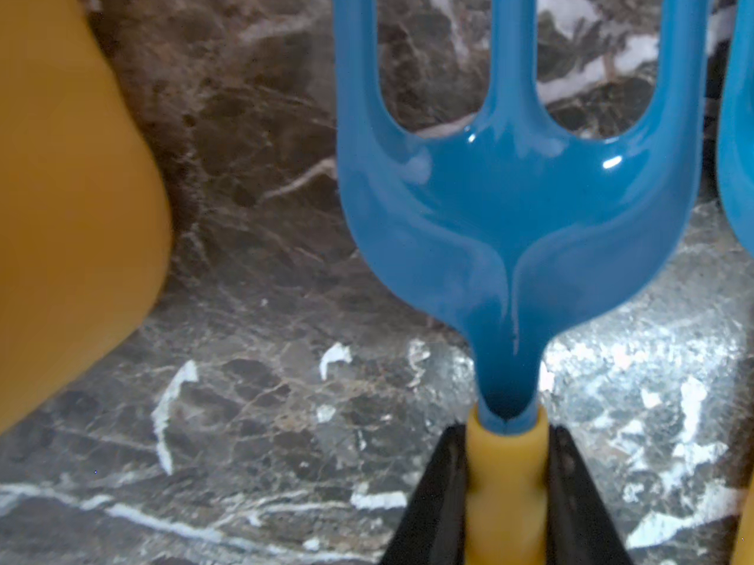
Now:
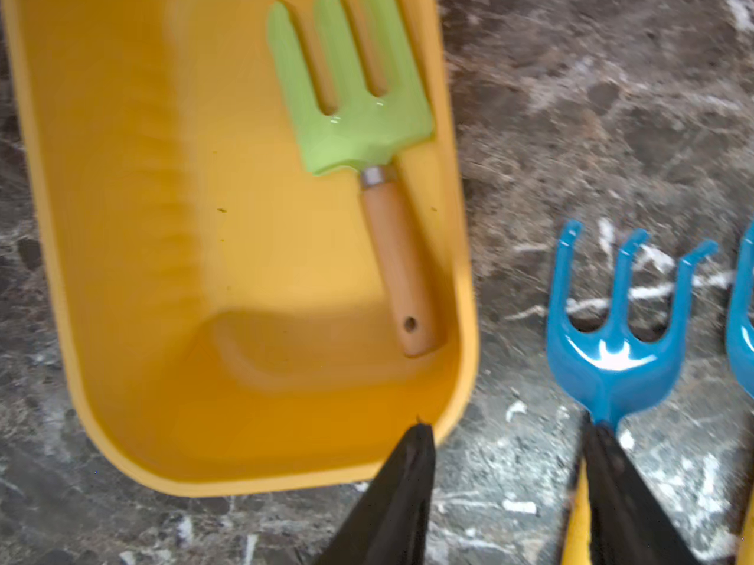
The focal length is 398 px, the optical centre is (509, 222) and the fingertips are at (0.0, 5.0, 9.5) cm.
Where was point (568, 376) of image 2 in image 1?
[417, 267]
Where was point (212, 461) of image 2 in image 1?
out of view
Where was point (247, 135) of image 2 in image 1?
out of view
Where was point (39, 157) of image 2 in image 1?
out of view
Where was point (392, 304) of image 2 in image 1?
out of view
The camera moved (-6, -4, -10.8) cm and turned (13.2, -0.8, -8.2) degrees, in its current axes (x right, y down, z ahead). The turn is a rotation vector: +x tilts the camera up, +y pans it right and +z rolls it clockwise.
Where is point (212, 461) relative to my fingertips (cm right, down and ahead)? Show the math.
In image 1: out of view, so can't triangulate
Depth ≈ 16.5 cm
Right of the camera ≈ -12.3 cm
Down from the camera ≈ 9.3 cm
From the fingertips = (right, down, depth) - fingertips = (-12.3, 9.3, 16.5) - (0.0, 5.0, 9.5) = (-12.3, 4.3, 7.0) cm
Would closing now pinch that exact spot? no
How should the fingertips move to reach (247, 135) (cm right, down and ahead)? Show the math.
In image 1: out of view, so can't triangulate
Depth ≈ 21.2 cm
Right of the camera ≈ -14.0 cm
Down from the camera ≈ -4.3 cm
From the fingertips = (right, down, depth) - fingertips = (-14.0, -4.3, 21.2) - (0.0, 5.0, 9.5) = (-14.0, -9.3, 11.7) cm
Would closing now pinch that exact spot? no
